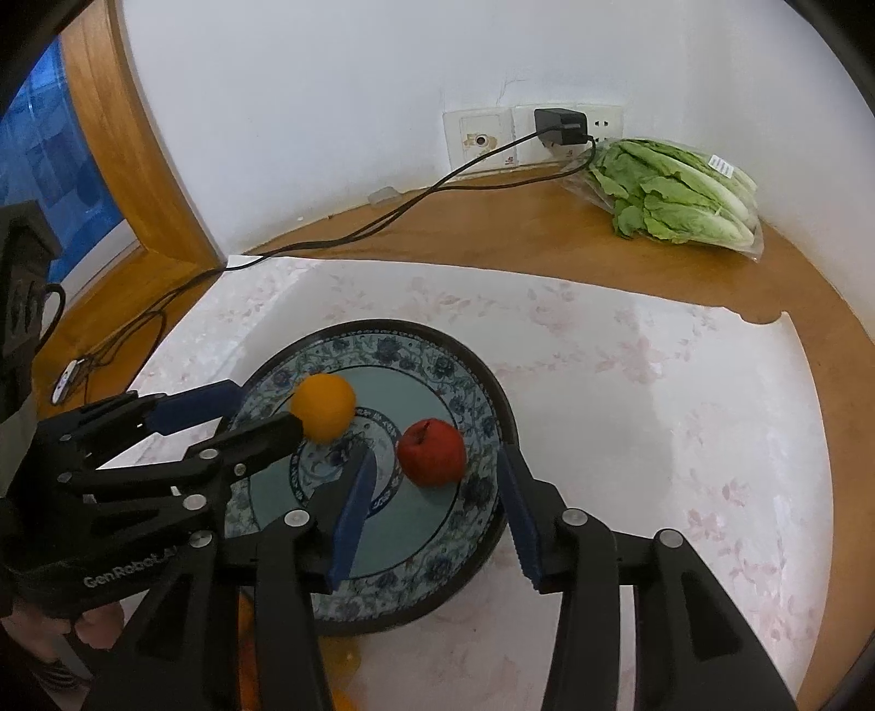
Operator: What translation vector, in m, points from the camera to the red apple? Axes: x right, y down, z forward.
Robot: (-0.002, 0.037, 0.135)
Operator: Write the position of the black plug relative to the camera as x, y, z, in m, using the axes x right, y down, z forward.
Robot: (0.140, -0.267, 0.284)
